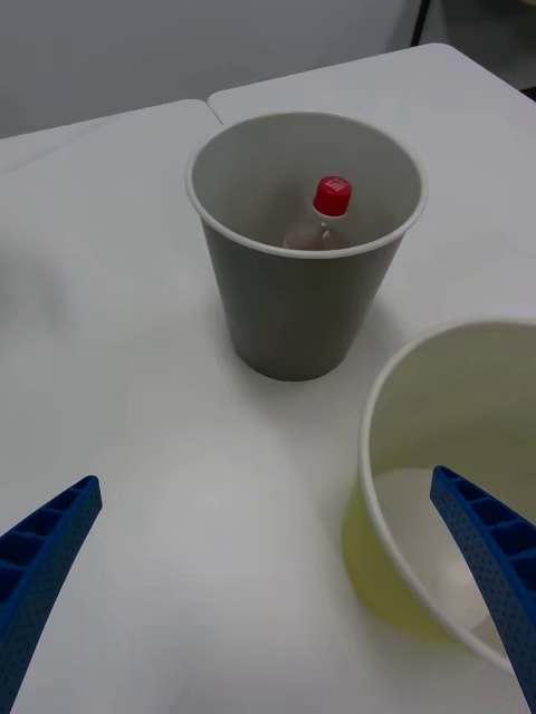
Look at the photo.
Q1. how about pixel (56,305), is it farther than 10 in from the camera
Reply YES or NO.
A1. YES

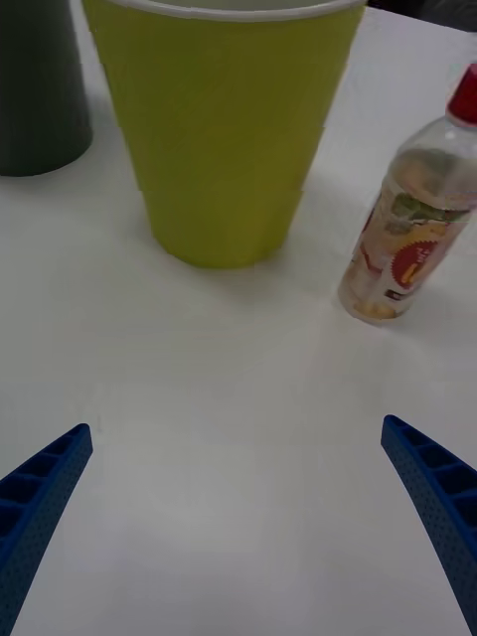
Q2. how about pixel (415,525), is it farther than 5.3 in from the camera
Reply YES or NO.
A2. YES

